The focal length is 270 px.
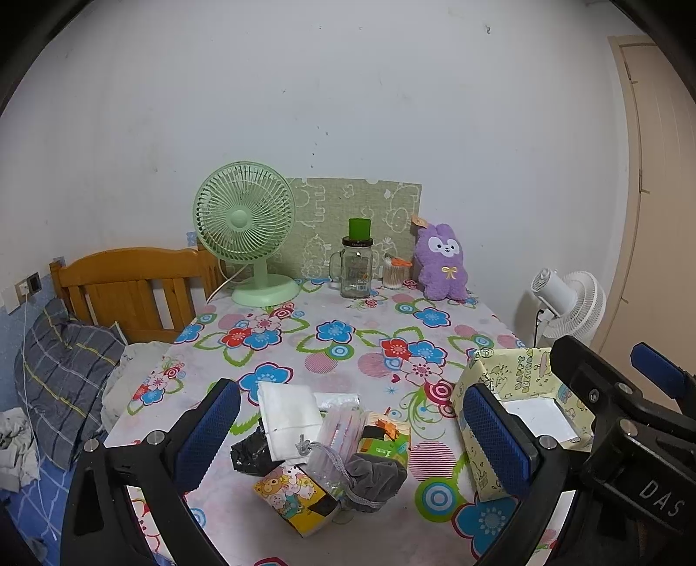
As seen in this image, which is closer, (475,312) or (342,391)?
(342,391)

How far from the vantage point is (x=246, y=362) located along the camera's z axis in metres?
0.41

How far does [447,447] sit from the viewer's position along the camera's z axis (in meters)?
0.27

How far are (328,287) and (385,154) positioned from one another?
1.295 feet

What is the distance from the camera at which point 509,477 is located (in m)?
0.06

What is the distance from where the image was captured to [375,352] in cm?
45.6

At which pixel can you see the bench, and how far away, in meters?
[348, 348], 0.459 meters

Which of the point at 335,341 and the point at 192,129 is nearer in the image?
the point at 335,341

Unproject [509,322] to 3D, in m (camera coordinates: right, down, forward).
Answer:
(0.602, 0.069, 0.893)

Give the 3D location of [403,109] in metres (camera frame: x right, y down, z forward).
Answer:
(0.143, -0.528, 0.578)

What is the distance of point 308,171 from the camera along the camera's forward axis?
0.64 meters

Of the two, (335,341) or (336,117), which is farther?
(336,117)

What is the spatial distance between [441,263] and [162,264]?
0.81 m

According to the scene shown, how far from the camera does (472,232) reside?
0.74m

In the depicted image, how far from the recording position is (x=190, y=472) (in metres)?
0.06

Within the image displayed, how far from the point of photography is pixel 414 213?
711 millimetres

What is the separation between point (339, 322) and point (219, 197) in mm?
350

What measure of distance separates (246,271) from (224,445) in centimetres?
57.9
